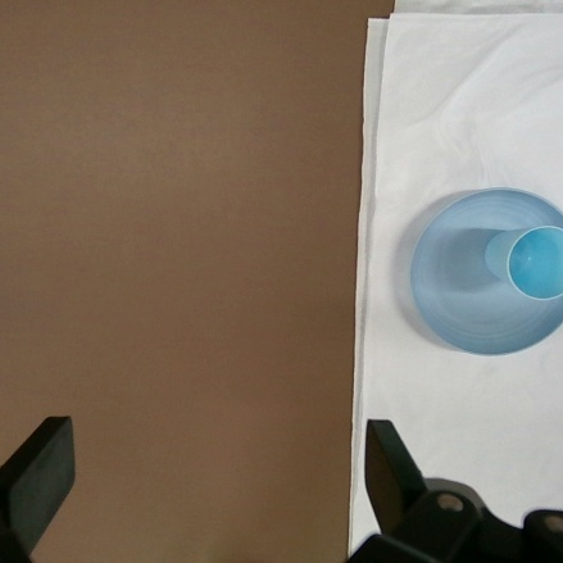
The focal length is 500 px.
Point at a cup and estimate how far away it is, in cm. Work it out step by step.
Pixel: (541, 264)
Endpoints: (530, 228), (539, 298)
Span in pixels = √((539 − 530)² + (298 − 228)²) = 71 px
True span ≈ 7.8 cm
Depth = focal length × true span / span in pixels = 500 × 7.8 / 71 = 54.9 cm
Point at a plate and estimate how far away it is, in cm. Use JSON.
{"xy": [464, 295], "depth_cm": 58.9}
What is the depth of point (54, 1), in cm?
58.9
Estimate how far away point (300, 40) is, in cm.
57.2
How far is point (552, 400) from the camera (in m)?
0.600
